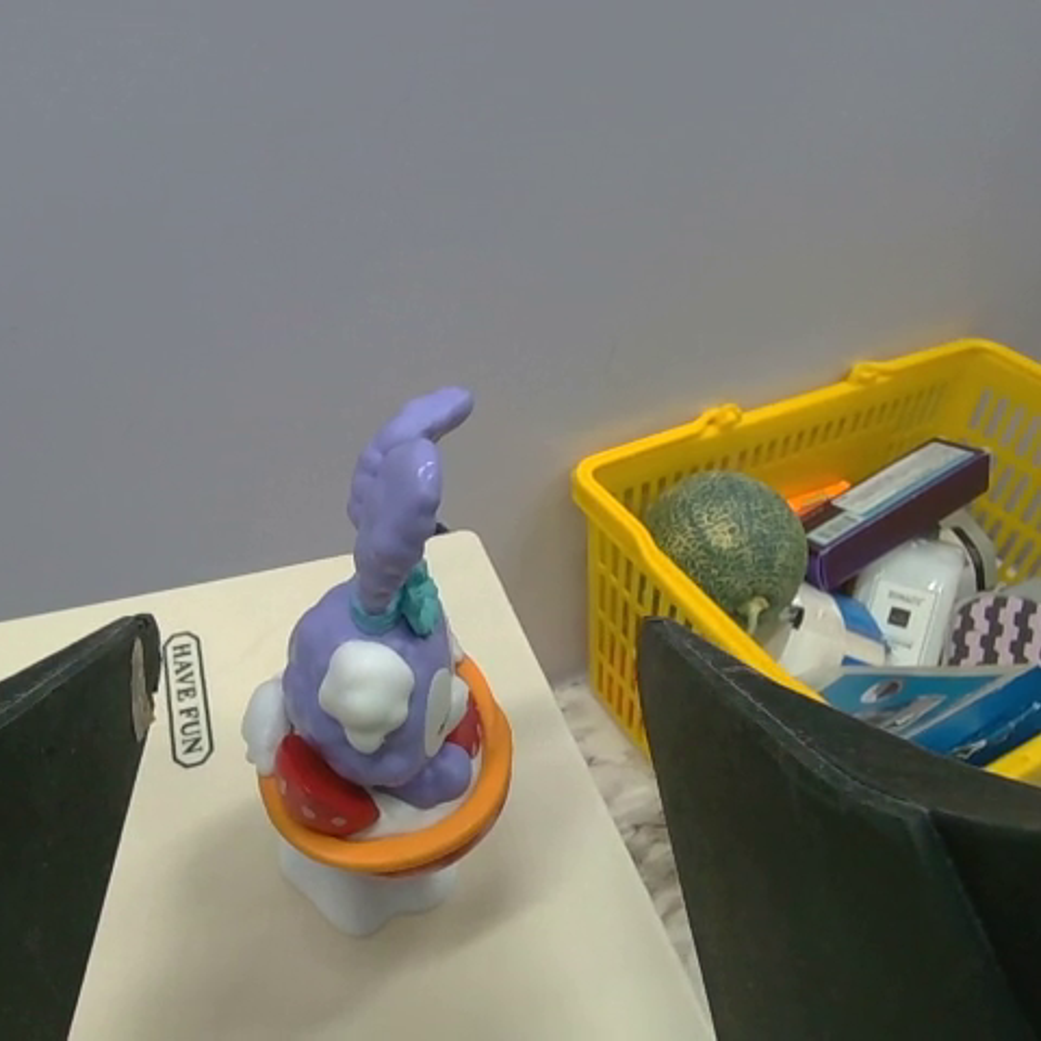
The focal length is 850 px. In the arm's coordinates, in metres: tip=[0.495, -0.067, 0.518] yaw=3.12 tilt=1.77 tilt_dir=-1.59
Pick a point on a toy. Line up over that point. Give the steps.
Toy: pixel (378, 738)
Spot straight below the gripper: (394, 638)
Offset right in the image ≈ -0.001 m
Offset up in the image ≈ -0.025 m
Image right, in the arm's axes = (cos(yaw), sin(yaw)) = (cos(3.12), sin(3.12)) = (-1.000, 0.022)
Image up, in the arm's axes = (-sin(yaw), cos(yaw)) = (-0.022, -1.000)
Move = offset right × image right + offset up × image up = -0.001 × (-1.000, 0.022) + (-0.025) × (-0.022, -1.000) = (0.002, 0.025) m
Goal = tip + move = (0.495, -0.067) + (0.002, 0.025) = (0.497, -0.042) m
Length of the move = √(0.002² + 0.025²) = 0.025 m
Lined up to begin with (within 0.02 m)? 0.025 ≥ 0.02, so no
